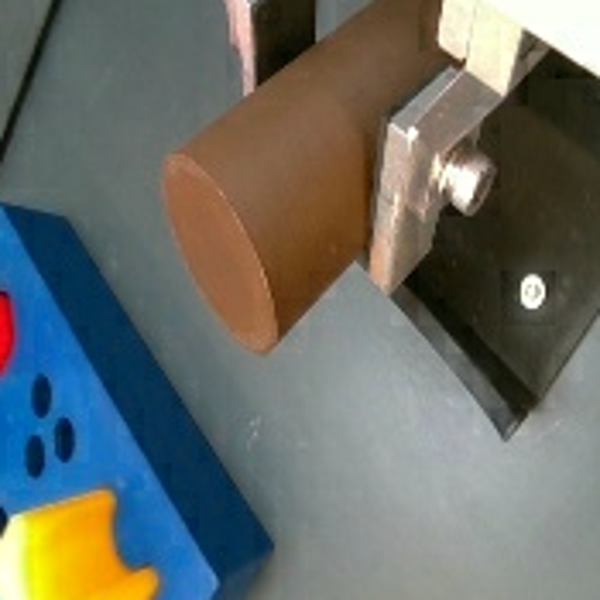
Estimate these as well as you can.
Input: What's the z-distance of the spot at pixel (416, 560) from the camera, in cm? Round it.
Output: about 25 cm
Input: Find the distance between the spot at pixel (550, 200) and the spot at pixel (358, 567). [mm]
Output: about 154 mm
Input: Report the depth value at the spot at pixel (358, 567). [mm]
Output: about 261 mm
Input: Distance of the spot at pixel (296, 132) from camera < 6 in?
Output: yes
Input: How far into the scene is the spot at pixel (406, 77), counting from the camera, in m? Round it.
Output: about 0.14 m
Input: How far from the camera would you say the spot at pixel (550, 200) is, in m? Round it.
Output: about 0.22 m
